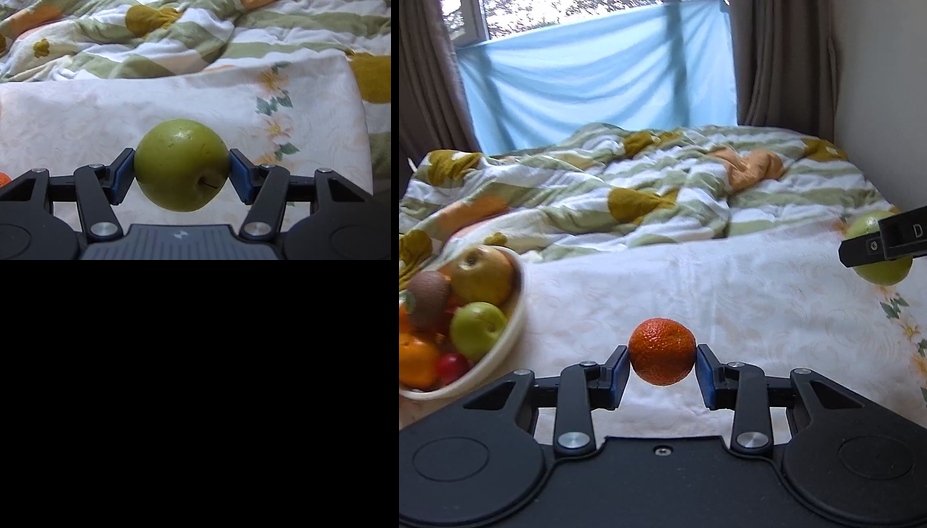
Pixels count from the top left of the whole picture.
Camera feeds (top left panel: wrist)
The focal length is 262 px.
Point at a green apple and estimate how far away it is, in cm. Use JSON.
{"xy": [181, 169], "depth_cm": 11.2}
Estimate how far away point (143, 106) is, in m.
0.280
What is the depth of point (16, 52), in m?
0.740
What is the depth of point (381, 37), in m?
0.474
